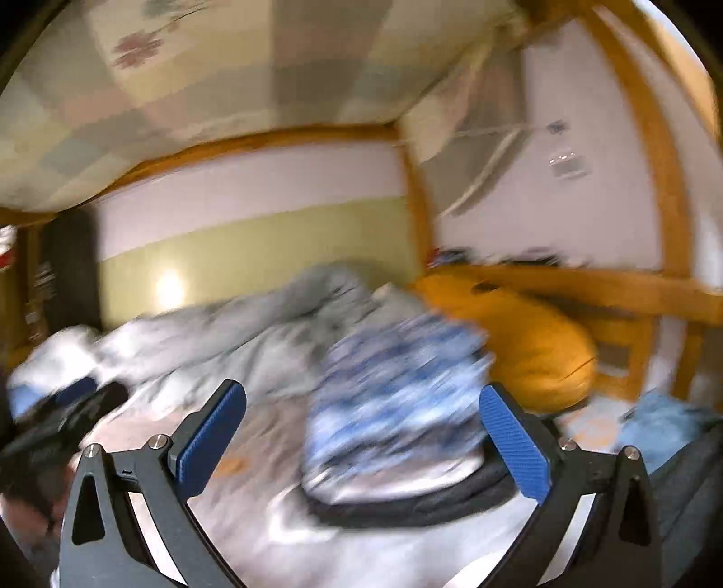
**What distance is there between the surface at <223, 266> and the surface at <285, 85>?**
Roughly 72.7 cm.

**how far the surface at <272, 115> from the orange pillow at <537, 339>
(Use missing if it's out of view.)**
Approximately 96.1 cm.

**which is nearer, the surface at <311, 230> or the surface at <335, 434>**
The closer one is the surface at <335, 434>.

